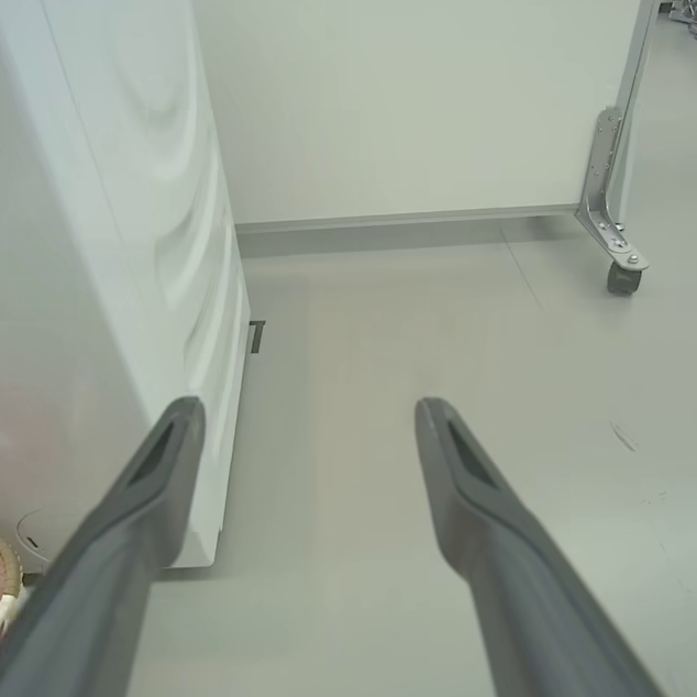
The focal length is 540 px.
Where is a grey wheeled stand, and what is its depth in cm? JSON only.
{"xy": [594, 209], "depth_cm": 88.3}
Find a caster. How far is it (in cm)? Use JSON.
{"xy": [623, 280], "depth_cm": 79.4}
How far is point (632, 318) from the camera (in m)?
0.764
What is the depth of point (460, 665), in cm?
44.1
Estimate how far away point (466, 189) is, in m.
0.880
